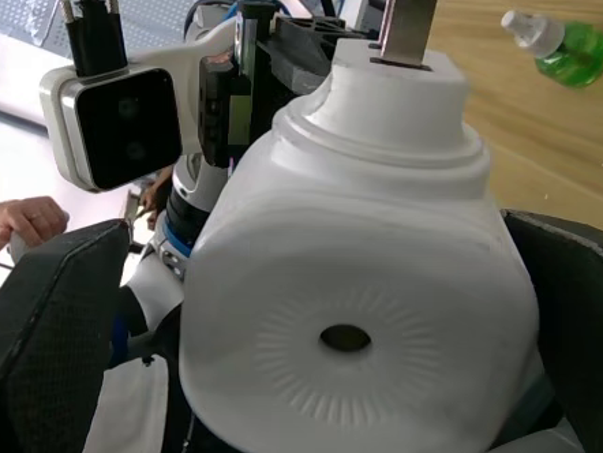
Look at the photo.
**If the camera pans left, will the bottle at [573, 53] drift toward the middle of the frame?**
no

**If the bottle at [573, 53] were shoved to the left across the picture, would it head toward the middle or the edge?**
the middle

